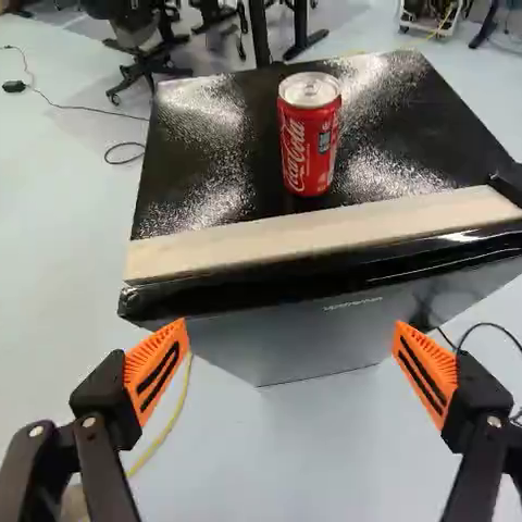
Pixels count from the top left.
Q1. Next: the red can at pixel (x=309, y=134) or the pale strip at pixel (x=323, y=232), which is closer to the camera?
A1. red can

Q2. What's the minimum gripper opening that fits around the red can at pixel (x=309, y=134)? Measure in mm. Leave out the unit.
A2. 56

